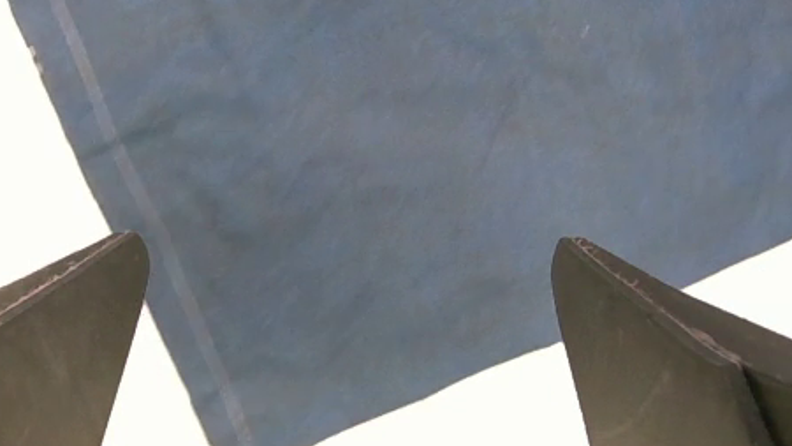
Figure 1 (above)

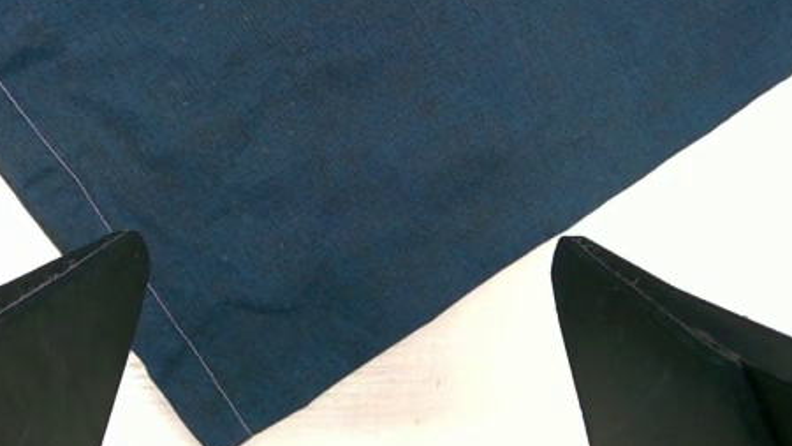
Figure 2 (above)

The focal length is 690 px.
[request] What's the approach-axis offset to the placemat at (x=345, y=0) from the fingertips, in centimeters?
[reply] around 14.7 cm
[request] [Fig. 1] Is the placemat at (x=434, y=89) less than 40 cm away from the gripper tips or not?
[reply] yes
